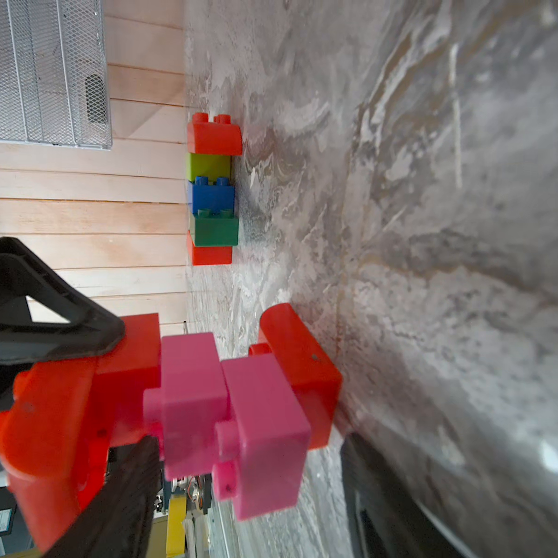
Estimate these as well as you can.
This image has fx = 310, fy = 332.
What's the depth of the pink brick at (262,444) in this frame? Don't use digits.
eight centimetres
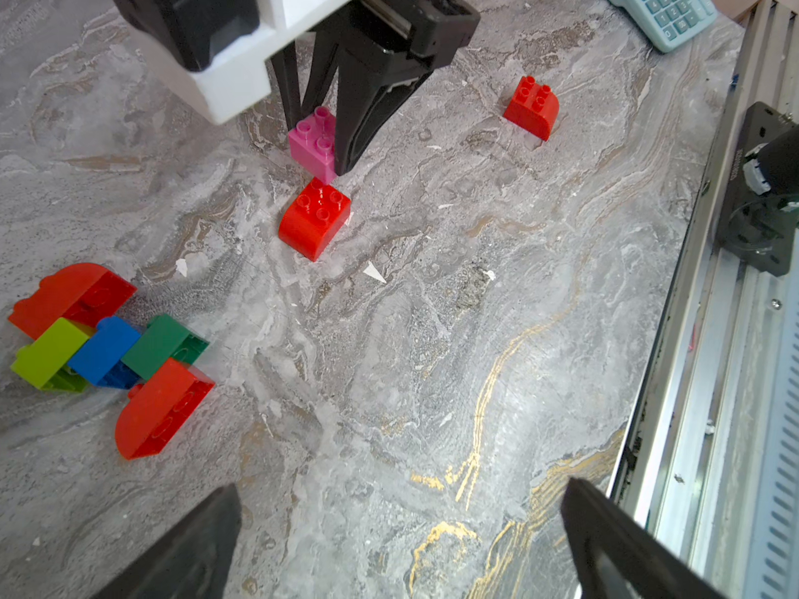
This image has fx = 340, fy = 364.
What's the depth of the pink brick at (312,136) in this frame? Don't use digits.
twenty centimetres
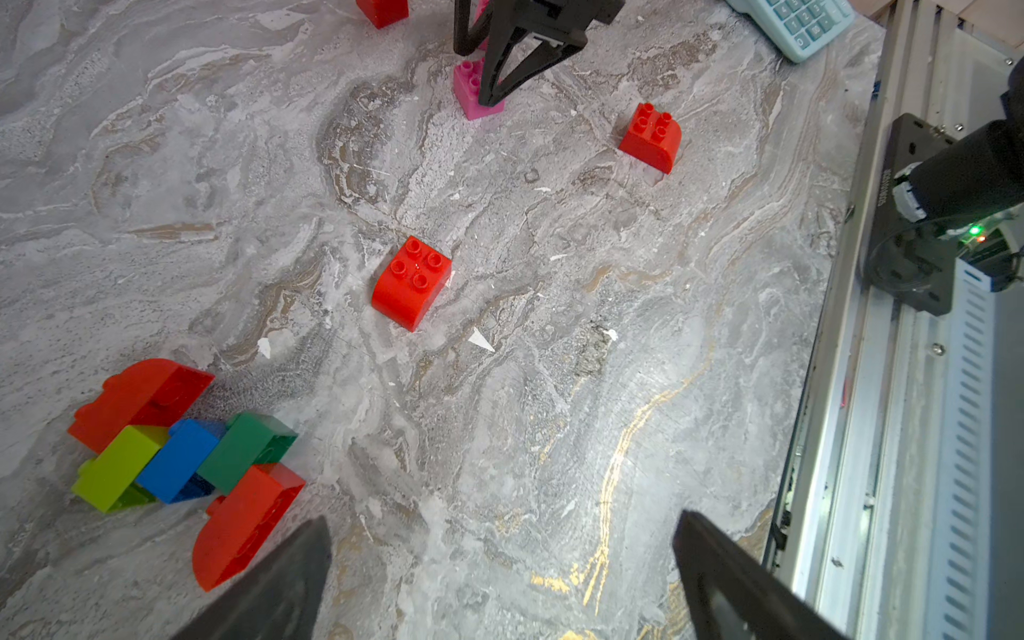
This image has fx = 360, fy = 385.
What's the depth of the lego at (414,278) in this frame? Don't use digits.
twenty-two centimetres
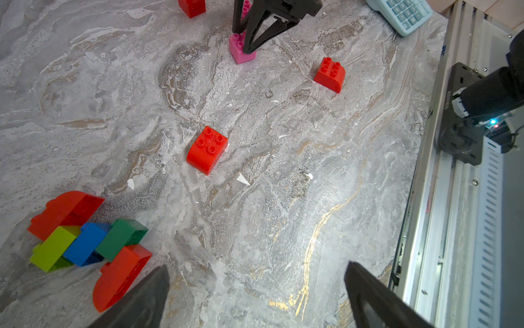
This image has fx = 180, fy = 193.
What's the depth of the lego at (206,151) in this frame? Don't use digits.
twenty-two centimetres
